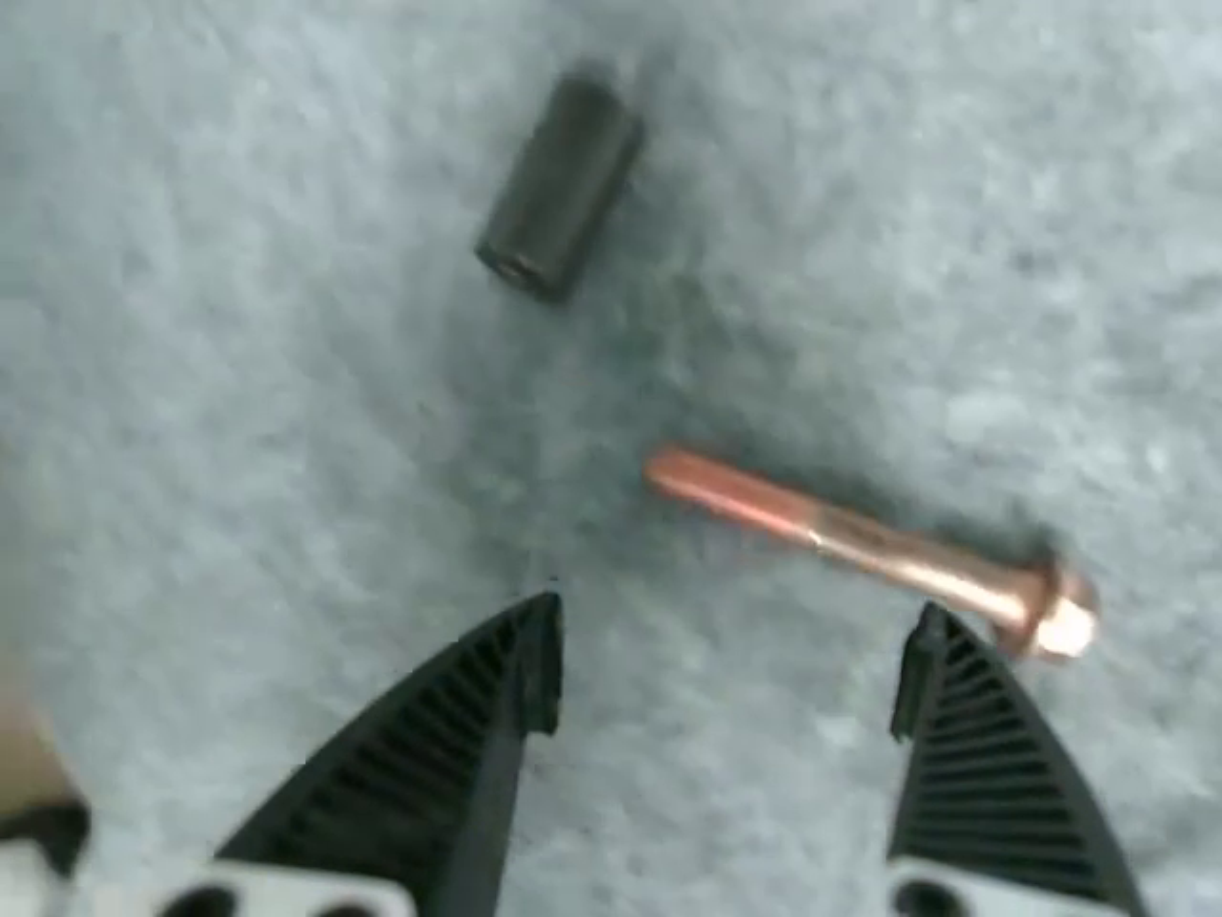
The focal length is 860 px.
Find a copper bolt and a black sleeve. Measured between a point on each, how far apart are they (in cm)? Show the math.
Copper bolt: at (860, 554), depth ~ 14.4 cm
Black sleeve: at (558, 182), depth ~ 14.6 cm
Difference across the image ~ 8.1 cm
Depth difference = 14.6 - 14.4 = 0.2 cm
Straight-line distance = sqrt(difference across the image**2 + depth difference**2) = sqrt(8.1**2 + 0.2**2) = 8.1 cm
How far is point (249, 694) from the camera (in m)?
0.149
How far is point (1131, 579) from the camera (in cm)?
14.8
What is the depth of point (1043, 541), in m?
0.149
